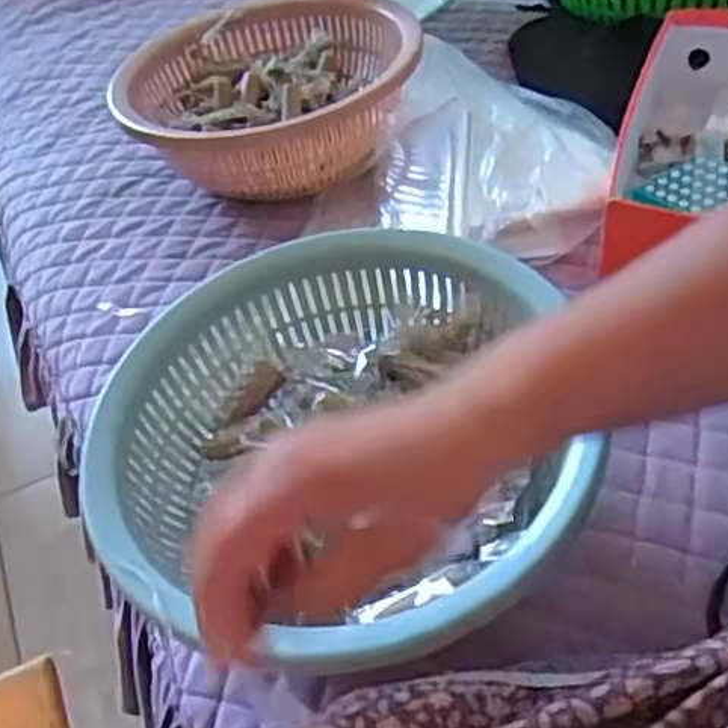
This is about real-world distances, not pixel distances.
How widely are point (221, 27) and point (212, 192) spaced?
0.189 meters

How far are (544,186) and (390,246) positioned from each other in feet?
0.649

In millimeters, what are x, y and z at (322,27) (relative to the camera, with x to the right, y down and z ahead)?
(-42, -342, 890)

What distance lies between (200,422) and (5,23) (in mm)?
894

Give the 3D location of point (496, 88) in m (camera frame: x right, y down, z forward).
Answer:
(0.122, -0.256, 0.817)

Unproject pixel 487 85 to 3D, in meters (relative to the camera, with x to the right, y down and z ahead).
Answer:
(0.113, -0.259, 0.816)

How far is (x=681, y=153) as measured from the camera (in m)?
0.790

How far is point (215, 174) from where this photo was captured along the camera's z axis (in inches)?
29.64

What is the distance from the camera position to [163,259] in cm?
78.7

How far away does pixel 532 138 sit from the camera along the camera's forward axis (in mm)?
761

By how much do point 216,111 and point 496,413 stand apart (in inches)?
22.12

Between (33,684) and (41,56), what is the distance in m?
0.915

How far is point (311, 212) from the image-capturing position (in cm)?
81.9

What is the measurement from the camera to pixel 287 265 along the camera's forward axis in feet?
1.916

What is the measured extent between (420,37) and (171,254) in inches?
11.73

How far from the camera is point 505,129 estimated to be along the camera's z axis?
75.2 cm

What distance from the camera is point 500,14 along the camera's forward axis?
3.493ft

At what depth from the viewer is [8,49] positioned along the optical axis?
117.3 cm
